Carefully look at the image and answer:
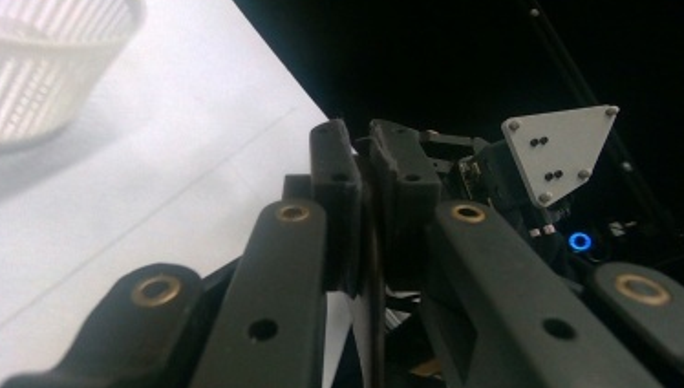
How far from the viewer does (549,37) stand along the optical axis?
1.051 meters

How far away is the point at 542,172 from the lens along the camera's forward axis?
241 mm

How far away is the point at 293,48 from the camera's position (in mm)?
1121

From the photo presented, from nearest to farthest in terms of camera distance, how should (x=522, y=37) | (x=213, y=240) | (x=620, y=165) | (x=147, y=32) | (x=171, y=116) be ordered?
1. (x=213, y=240)
2. (x=171, y=116)
3. (x=147, y=32)
4. (x=522, y=37)
5. (x=620, y=165)

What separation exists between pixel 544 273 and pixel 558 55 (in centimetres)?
120.3

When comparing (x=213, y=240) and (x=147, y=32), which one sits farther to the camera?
(x=147, y=32)

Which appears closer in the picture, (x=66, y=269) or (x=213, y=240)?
(x=66, y=269)

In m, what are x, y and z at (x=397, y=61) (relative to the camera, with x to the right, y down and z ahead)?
(0.158, -0.379, 1.137)

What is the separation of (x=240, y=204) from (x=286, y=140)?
137mm

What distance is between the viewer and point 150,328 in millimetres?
54

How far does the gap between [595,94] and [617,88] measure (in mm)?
53

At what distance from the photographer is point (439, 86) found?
1.150m

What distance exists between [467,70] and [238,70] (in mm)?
833

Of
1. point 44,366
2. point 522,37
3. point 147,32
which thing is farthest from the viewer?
point 522,37

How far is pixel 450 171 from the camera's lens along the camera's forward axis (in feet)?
0.918

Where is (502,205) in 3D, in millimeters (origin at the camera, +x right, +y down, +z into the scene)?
(106, 8, 266)

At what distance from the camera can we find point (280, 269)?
0.067 meters

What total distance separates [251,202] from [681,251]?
1407 mm

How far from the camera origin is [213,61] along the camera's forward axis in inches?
17.09

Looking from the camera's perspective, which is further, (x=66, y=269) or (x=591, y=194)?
(x=591, y=194)

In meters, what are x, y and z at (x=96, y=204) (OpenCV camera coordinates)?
(-0.160, 0.007, 0.253)

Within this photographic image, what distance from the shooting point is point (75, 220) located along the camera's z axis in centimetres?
23.8

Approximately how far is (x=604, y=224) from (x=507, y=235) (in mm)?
1418
